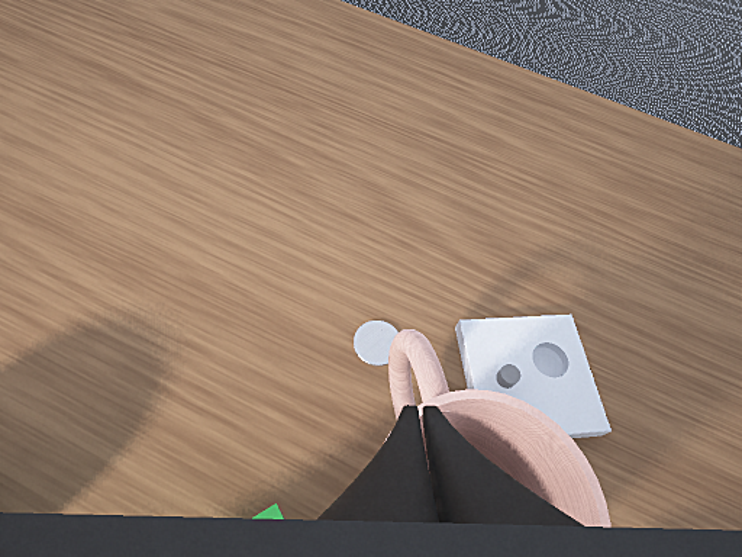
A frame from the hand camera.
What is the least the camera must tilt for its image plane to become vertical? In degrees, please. 59
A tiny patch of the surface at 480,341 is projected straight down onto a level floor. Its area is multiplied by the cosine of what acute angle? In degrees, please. 0
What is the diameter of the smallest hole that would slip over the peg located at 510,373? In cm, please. 1.0
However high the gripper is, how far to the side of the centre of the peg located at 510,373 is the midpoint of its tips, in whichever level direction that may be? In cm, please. 8.4
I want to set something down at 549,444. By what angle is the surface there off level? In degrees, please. 90
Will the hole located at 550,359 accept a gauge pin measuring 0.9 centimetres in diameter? Yes
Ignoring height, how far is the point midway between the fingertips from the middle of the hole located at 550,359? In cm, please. 11.1
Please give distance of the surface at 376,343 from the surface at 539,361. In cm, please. 8.6
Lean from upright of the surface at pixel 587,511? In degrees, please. 0
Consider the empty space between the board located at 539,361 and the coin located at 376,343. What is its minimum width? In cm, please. 3.1
